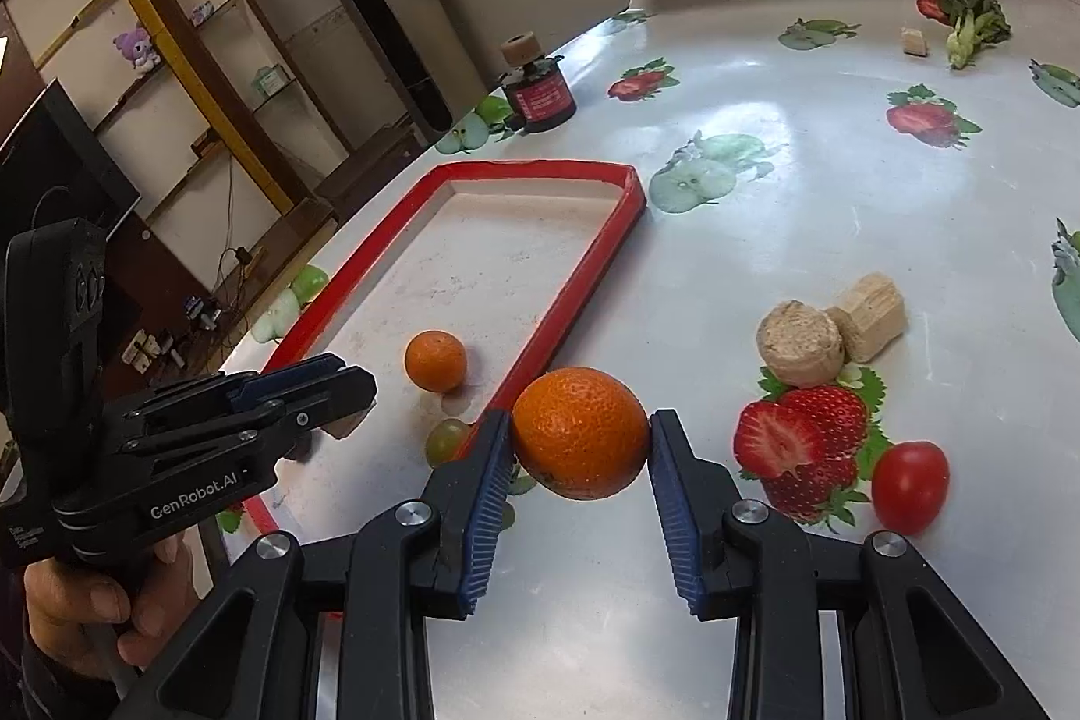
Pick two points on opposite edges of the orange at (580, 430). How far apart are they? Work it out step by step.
Real size ~ 3.4 cm
Opposite edges: (580, 367), (580, 498)
Apparent size = 498 - 367 = 131 px
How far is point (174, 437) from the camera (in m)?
0.115
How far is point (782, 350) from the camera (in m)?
0.179
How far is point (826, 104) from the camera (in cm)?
31.2
